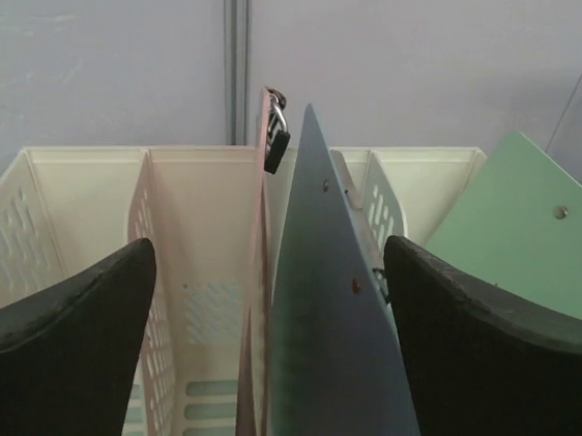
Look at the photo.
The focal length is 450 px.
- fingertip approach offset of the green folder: 6.6 centimeters
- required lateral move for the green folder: right
